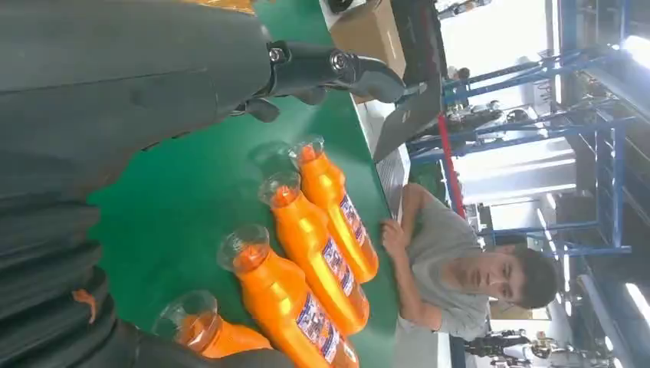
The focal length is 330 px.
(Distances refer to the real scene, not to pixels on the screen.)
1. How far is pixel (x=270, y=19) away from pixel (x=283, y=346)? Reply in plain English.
Close to 19.3 in.
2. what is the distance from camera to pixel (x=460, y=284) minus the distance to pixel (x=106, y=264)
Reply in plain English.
27.8 in farther.
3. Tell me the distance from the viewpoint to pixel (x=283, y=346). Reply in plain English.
It's roughly 14.2 in from the lens.
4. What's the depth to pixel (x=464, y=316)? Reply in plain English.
Roughly 39.3 in from the viewpoint.
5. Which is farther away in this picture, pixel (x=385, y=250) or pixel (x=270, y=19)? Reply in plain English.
That would be pixel (x=385, y=250).
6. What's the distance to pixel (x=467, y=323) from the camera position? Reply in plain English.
It's about 39.3 in away.
